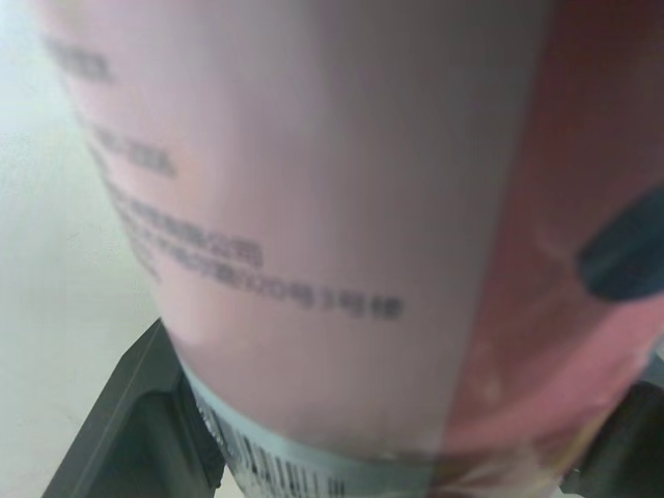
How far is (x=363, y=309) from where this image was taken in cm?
4.4

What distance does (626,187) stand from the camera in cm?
4.2

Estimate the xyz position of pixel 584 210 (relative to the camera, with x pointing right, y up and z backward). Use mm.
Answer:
(26, 4, -42)

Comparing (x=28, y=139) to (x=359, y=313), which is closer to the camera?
(x=359, y=313)

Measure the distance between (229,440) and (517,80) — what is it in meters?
0.060

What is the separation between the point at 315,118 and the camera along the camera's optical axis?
0.037 metres

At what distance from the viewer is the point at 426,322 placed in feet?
0.147

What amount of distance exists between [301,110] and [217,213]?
0.015 meters

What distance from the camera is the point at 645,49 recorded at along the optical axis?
0.117 feet

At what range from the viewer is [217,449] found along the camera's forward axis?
0.068 meters

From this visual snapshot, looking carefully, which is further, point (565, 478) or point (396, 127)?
point (565, 478)

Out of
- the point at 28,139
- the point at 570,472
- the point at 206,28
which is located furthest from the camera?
the point at 28,139

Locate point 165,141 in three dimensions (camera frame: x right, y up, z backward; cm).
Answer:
(-1.8, 1.1, -4.3)

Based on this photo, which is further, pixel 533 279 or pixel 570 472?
pixel 570 472

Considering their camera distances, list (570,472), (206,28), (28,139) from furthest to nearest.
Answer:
(28,139)
(570,472)
(206,28)

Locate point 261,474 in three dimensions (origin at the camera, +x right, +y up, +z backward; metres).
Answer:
(-0.011, -0.034, -0.061)

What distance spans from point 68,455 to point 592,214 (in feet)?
0.240

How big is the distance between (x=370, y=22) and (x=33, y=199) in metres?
0.142

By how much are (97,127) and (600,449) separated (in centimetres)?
8.6

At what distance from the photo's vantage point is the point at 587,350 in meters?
0.052

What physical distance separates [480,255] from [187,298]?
0.036 metres

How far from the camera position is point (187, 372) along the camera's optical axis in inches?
2.44

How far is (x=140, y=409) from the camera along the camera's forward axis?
0.060 m
